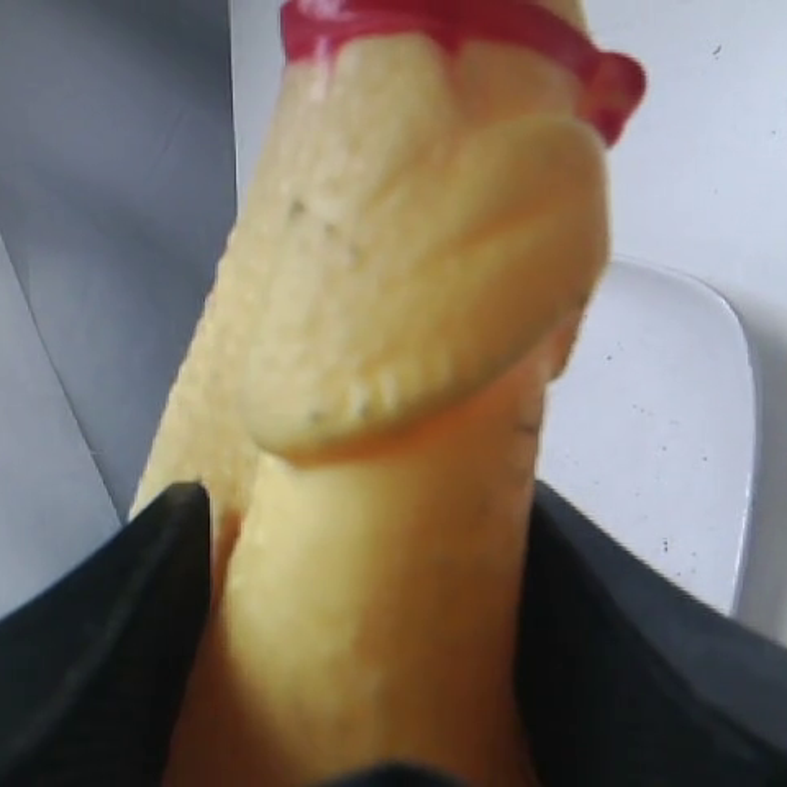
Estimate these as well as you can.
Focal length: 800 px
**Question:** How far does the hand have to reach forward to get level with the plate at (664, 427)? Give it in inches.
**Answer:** Approximately 6.8 in

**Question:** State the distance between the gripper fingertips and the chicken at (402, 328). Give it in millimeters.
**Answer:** Approximately 48 mm

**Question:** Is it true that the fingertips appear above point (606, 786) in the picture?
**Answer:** Yes

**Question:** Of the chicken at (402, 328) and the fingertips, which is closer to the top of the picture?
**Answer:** The chicken at (402, 328)

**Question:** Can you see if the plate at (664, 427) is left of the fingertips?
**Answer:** No

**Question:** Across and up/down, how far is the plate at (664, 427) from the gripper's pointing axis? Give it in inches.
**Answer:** Right 4.6 in, down 2.3 in

